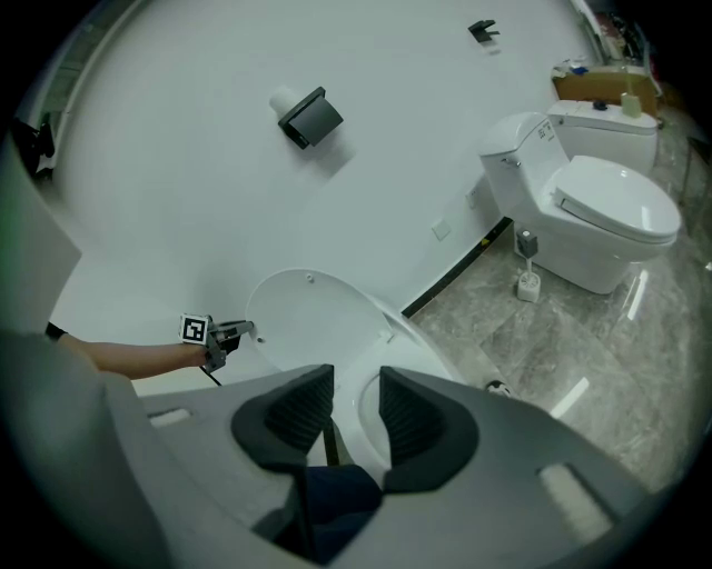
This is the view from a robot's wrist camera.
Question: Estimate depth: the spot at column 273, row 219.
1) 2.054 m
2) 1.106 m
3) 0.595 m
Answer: 3

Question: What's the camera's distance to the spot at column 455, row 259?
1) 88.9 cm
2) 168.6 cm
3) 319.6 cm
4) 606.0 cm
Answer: 1

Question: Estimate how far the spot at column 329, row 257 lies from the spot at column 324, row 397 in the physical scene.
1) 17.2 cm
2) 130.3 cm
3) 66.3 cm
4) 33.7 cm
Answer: 3

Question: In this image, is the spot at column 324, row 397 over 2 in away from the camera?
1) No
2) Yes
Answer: 2

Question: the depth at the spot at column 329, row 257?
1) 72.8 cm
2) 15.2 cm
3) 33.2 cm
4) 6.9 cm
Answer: 1

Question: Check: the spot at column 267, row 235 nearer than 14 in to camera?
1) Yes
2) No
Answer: 2

